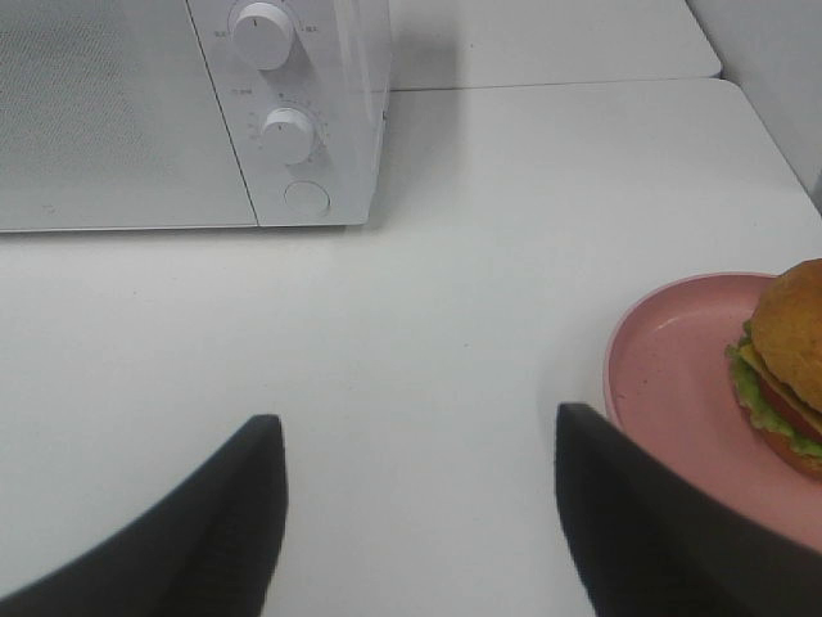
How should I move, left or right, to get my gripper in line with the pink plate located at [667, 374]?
right

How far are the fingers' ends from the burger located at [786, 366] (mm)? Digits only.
296

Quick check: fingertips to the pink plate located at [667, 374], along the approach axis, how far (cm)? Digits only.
26.5

